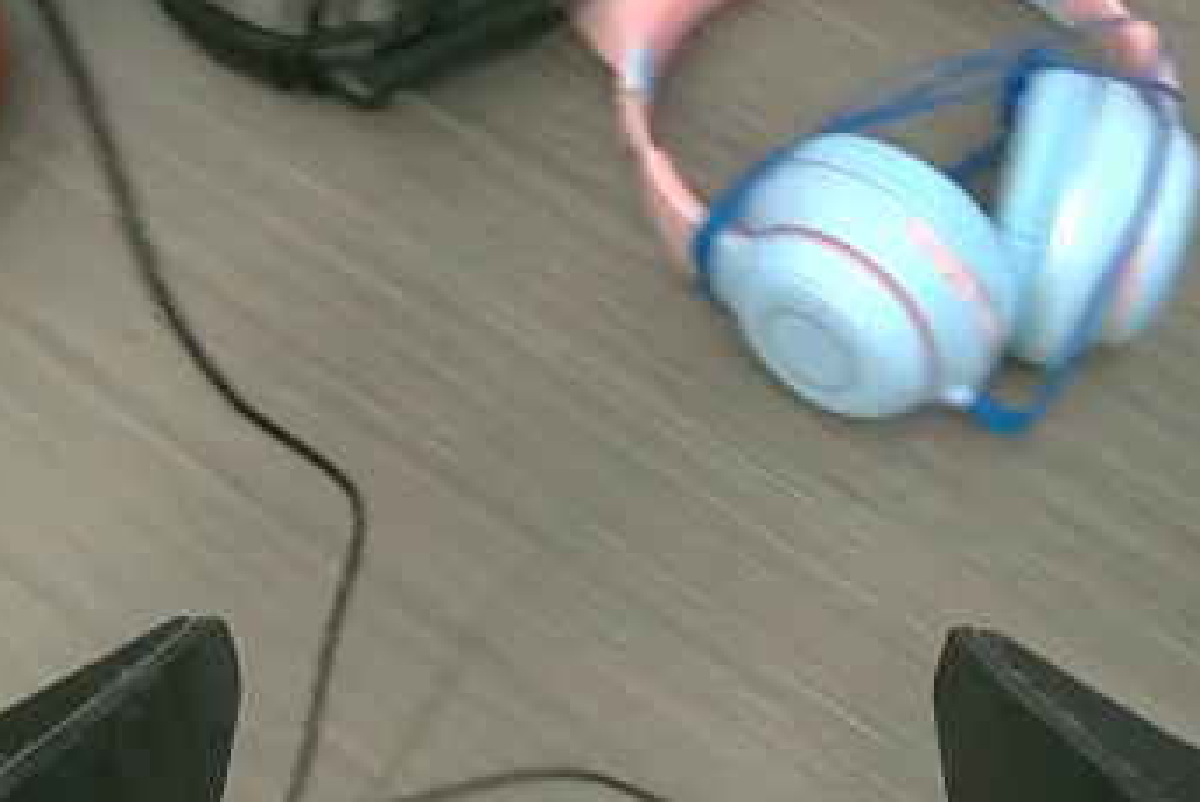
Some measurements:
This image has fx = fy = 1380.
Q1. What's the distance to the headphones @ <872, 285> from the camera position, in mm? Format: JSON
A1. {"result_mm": 384}

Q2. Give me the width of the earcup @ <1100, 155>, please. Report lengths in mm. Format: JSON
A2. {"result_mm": 55}

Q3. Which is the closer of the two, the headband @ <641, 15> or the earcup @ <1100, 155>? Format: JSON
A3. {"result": "earcup"}

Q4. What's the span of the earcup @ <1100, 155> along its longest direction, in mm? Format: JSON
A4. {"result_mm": 83}

